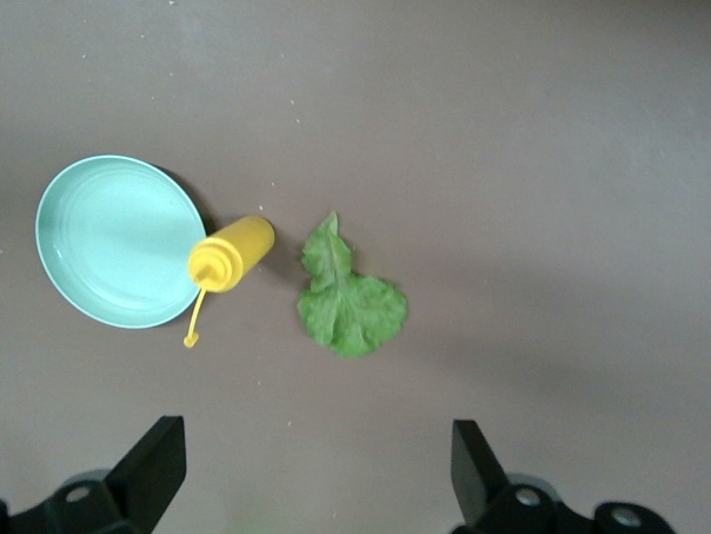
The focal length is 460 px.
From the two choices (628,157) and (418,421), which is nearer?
(628,157)

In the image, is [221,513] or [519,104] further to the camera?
[221,513]

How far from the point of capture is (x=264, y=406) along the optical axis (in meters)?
0.58

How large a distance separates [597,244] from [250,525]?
1.910ft

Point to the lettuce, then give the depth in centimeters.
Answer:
(347,301), 52.6 centimeters

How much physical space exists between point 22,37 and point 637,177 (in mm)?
673

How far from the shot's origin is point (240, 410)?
58.5 cm

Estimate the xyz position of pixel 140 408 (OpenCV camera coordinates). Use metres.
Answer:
(-0.282, 0.185, 0.592)

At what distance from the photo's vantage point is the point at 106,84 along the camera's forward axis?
1.596ft

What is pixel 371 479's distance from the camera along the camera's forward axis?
601mm

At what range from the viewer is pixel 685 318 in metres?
0.52

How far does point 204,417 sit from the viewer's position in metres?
0.59

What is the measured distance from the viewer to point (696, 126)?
46.6 centimetres

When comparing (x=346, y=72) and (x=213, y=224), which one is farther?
(x=213, y=224)

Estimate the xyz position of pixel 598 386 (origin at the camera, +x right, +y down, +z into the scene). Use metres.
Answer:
(0.292, 0.143, 0.547)

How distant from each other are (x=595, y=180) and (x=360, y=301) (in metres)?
0.29

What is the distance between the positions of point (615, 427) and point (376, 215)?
1.294 feet

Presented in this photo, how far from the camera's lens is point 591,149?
1.566 feet
